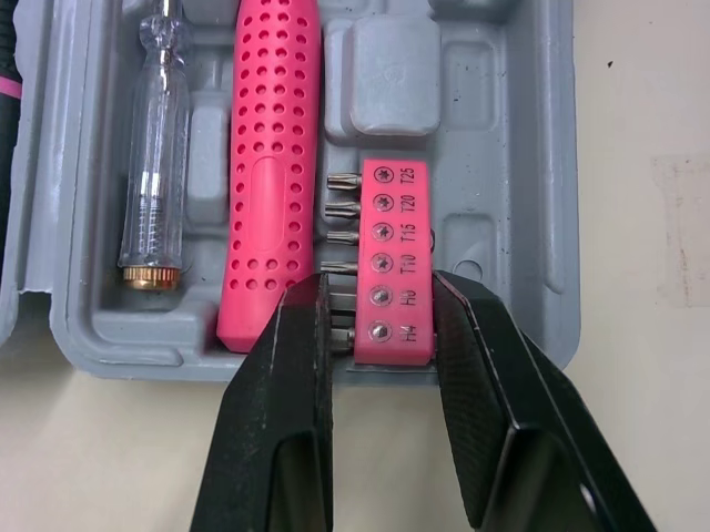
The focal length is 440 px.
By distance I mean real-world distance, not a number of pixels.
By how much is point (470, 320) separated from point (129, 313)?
76mm

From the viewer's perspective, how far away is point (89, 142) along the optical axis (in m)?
0.096

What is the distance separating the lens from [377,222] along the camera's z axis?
0.101m

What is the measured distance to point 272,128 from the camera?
4.00 inches

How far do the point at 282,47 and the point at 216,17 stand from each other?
26 mm

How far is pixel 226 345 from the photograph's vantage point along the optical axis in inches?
3.97

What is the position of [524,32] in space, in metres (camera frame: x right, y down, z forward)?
(0.042, -0.059, 0.107)

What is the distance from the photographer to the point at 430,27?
10.3cm

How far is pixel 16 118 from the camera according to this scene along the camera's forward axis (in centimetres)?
10.1

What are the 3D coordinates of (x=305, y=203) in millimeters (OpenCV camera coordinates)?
(-12, -15, 103)

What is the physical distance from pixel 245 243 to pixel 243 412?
0.048 metres

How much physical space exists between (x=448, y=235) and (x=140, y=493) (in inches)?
4.30

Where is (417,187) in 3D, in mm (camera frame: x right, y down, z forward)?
(15, -19, 104)

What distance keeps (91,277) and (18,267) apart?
1.7 cm

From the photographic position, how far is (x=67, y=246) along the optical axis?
94 millimetres

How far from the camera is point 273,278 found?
98mm

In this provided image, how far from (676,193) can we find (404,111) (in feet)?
0.273

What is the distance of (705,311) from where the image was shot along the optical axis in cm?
11.7
